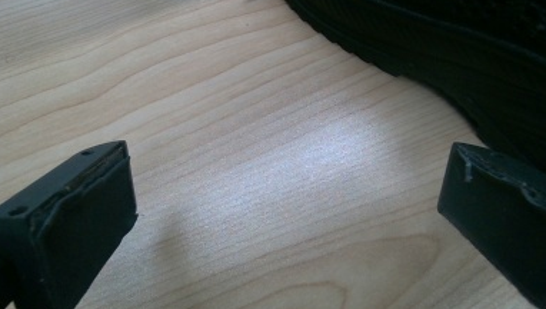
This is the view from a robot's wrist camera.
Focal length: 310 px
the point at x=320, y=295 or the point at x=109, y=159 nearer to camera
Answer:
point at x=109, y=159
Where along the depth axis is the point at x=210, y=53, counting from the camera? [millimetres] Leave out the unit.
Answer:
142
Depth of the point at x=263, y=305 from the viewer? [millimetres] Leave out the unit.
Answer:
99
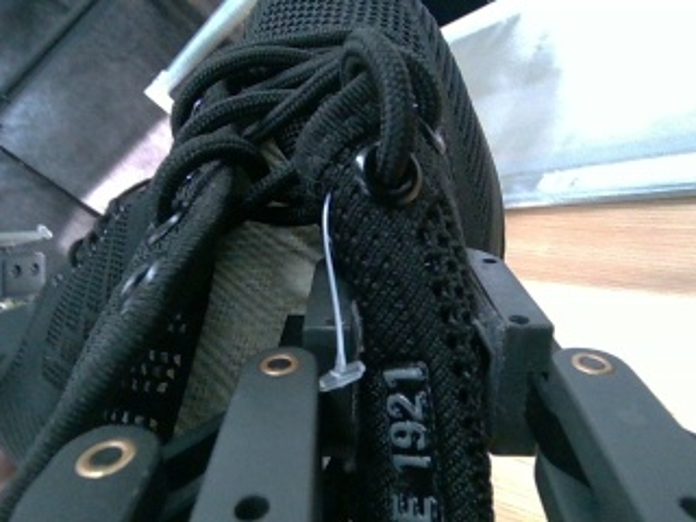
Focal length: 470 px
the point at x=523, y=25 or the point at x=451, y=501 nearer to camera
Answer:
point at x=451, y=501
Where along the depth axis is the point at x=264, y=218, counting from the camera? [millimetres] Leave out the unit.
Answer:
108
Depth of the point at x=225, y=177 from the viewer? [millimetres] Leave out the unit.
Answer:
103
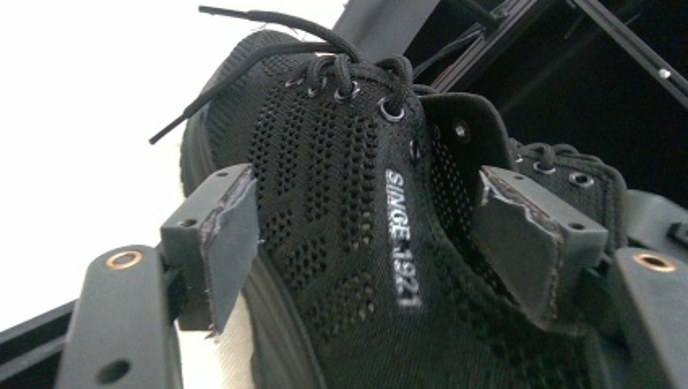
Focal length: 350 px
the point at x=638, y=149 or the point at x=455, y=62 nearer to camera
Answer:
point at x=638, y=149
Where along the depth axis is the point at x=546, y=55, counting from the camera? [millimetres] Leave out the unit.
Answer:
1089
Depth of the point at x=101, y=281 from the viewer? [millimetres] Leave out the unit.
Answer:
64
